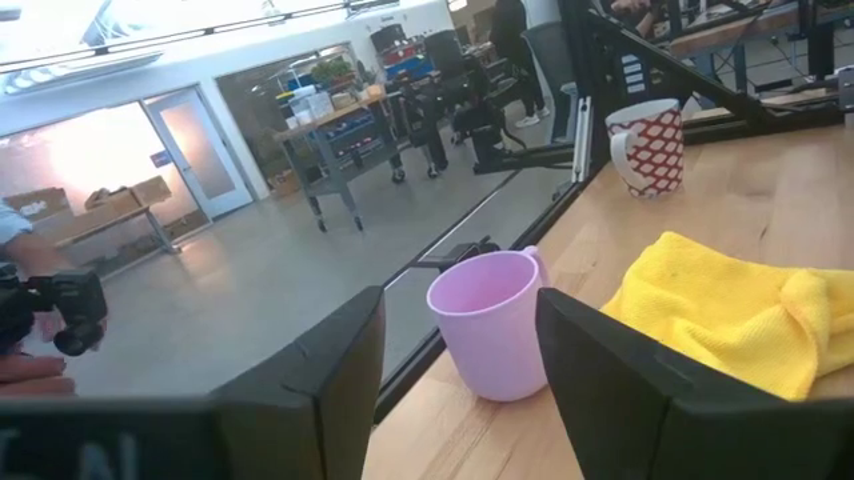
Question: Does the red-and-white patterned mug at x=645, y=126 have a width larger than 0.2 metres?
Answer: no

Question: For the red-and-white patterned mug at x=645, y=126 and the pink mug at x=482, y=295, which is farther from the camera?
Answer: the red-and-white patterned mug

